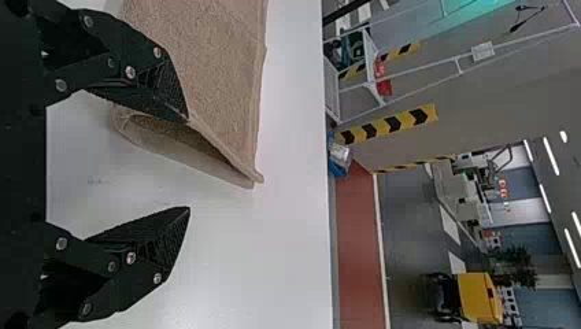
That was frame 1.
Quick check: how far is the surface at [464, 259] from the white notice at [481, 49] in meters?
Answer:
~7.10 meters
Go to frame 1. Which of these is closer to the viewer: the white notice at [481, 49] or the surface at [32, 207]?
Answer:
the surface at [32, 207]
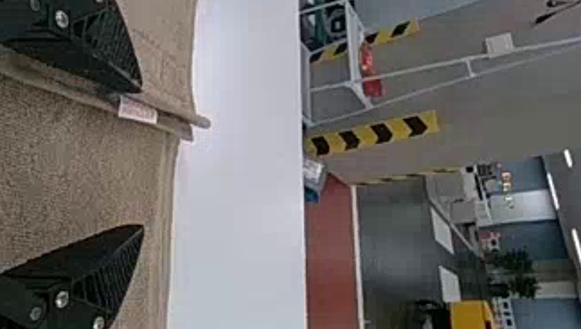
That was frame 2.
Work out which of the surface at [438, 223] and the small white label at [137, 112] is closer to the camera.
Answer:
the small white label at [137, 112]
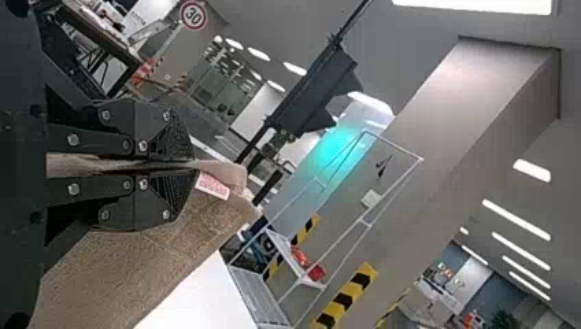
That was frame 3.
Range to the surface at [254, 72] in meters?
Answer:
~10.52 meters
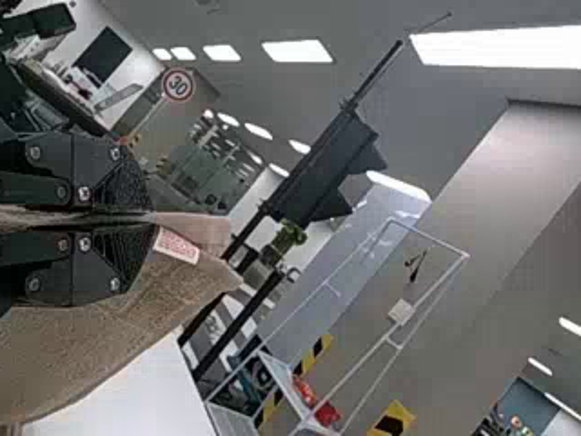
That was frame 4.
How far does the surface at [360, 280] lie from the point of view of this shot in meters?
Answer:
~2.55 meters
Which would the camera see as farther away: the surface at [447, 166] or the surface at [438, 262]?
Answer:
the surface at [447, 166]
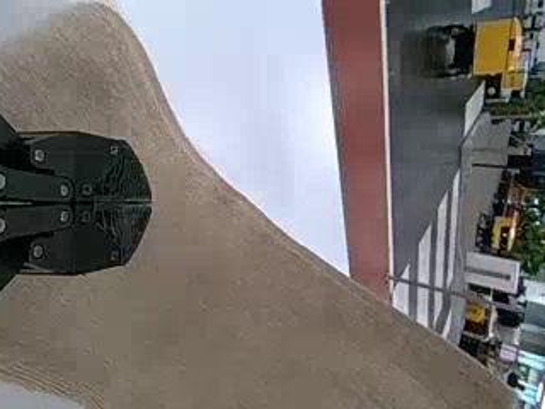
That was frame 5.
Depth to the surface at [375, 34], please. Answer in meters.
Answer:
~2.69 meters
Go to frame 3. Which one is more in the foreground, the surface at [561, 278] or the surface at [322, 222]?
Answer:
the surface at [322, 222]
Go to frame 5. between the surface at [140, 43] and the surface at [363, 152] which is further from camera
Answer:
the surface at [363, 152]
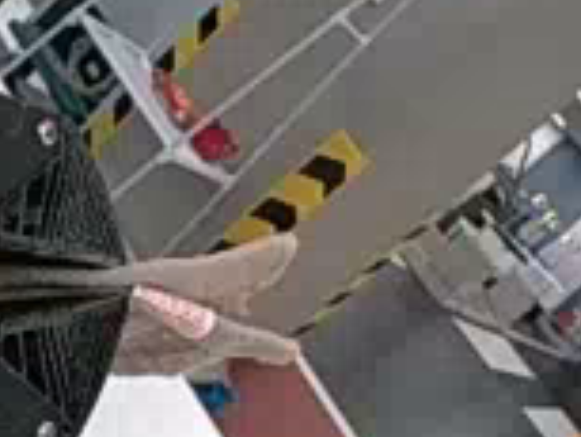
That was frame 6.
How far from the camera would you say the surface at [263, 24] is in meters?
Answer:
~2.57 meters
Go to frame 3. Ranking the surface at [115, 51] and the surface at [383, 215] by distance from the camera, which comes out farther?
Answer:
the surface at [383, 215]
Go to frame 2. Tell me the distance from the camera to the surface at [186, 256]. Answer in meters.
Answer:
~0.31 meters
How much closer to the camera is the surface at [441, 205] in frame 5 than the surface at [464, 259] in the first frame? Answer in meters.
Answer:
2.37 meters
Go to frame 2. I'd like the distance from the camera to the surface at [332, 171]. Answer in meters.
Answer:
~2.76 meters
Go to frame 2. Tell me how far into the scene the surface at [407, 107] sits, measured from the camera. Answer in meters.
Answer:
~2.18 meters
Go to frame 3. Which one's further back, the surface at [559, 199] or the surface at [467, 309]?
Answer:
the surface at [467, 309]
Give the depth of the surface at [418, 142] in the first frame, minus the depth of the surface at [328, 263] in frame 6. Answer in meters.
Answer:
-0.37 meters
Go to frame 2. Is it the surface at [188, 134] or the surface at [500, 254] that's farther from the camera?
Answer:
the surface at [500, 254]
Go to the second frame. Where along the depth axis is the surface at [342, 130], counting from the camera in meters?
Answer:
~2.33 meters
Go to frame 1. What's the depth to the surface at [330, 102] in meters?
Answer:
~2.42 meters
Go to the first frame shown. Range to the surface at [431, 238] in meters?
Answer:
~4.93 meters
